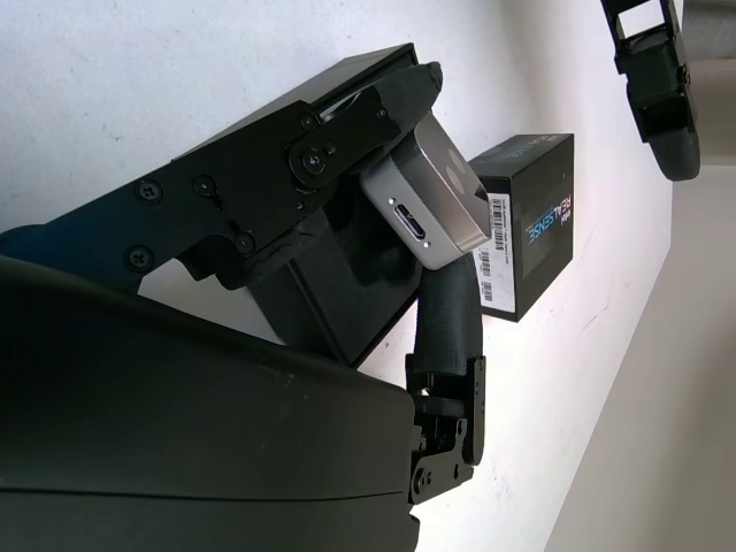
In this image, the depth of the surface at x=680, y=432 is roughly 0.58 m.
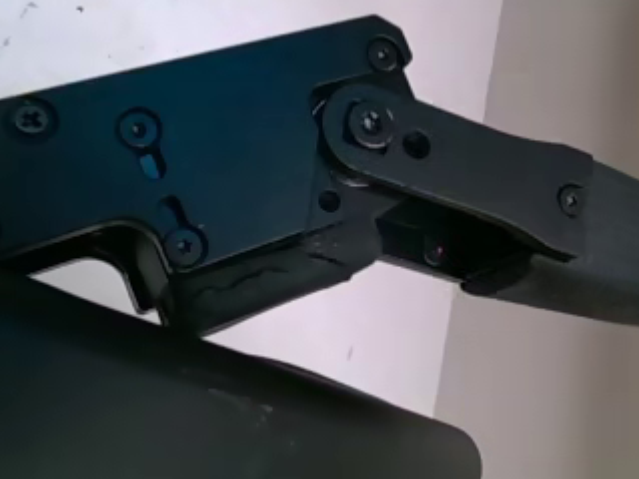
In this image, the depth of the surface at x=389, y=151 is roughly 0.09 m.
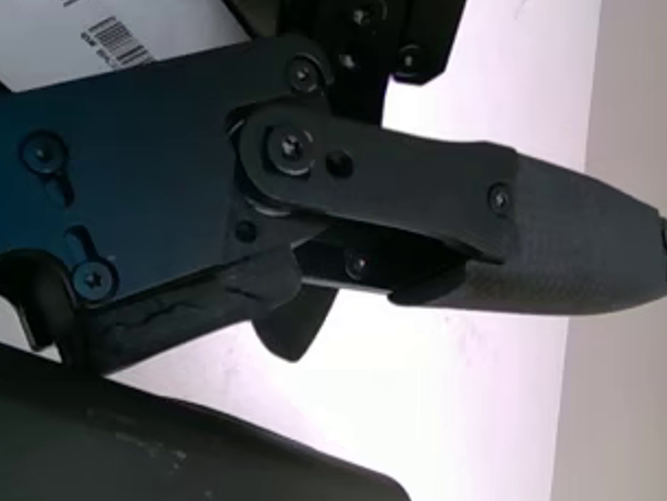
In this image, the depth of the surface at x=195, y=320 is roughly 0.09 m.
